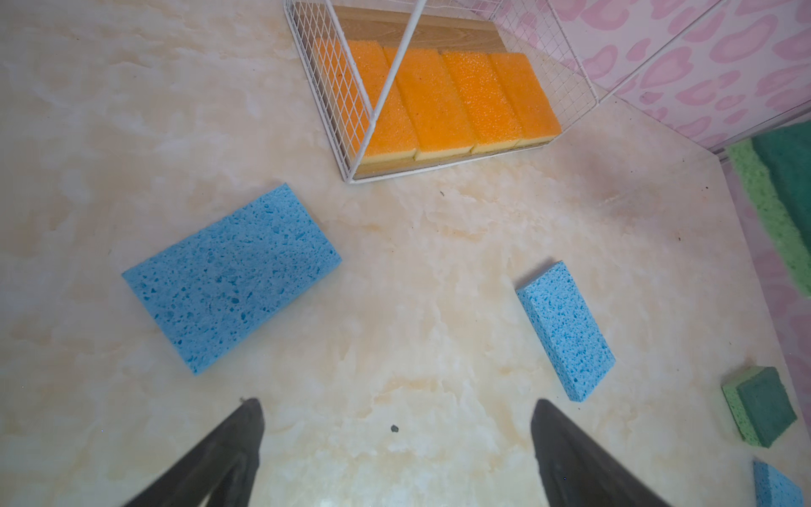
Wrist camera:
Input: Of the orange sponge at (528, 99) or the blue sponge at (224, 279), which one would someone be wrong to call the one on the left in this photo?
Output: The orange sponge.
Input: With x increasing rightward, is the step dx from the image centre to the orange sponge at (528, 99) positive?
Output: Yes.
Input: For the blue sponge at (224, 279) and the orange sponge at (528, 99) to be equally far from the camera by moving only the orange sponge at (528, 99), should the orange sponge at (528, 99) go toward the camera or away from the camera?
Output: Toward the camera.
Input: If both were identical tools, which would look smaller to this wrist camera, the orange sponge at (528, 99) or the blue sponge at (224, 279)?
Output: The orange sponge.
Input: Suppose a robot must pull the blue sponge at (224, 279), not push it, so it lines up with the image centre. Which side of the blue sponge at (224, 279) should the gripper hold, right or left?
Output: Right.
